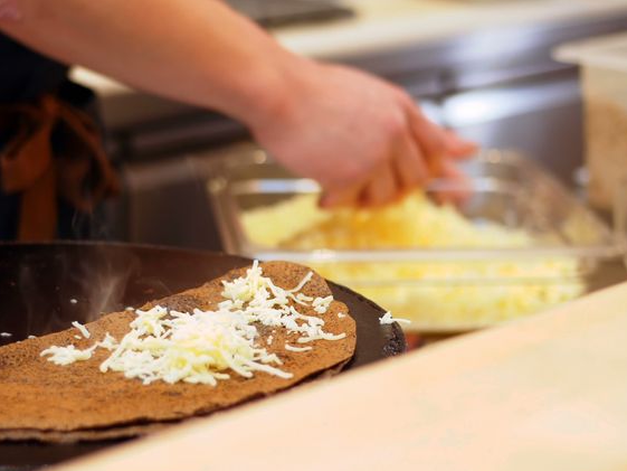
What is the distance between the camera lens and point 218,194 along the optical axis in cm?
164

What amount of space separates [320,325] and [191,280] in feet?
0.49

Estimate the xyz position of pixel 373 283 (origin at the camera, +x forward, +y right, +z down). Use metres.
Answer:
(1.36, 0.06, 0.05)

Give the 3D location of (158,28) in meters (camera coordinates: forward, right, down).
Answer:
(1.23, -0.15, -0.20)

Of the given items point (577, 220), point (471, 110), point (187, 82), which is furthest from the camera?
point (471, 110)

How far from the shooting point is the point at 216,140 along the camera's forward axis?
2.42m

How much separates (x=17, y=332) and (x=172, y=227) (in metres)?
1.02

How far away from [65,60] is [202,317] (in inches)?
22.2

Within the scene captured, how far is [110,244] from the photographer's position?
1007 mm

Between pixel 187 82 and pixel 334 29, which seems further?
pixel 334 29

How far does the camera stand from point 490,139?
2751mm

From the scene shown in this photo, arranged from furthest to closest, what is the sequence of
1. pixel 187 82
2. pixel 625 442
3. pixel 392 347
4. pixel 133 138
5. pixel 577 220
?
1. pixel 133 138
2. pixel 577 220
3. pixel 187 82
4. pixel 392 347
5. pixel 625 442

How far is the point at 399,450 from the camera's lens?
40cm

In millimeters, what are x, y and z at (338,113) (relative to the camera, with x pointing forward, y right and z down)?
(1463, 28, -141)

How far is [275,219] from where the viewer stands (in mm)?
1645

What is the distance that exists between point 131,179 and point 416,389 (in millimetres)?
1901

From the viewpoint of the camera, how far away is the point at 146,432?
67 cm

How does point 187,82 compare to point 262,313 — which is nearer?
point 262,313

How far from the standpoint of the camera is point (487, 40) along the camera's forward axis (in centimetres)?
273

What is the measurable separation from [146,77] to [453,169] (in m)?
0.56

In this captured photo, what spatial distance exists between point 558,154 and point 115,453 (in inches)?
84.4

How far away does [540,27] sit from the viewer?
282 cm

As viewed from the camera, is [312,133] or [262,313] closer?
[262,313]
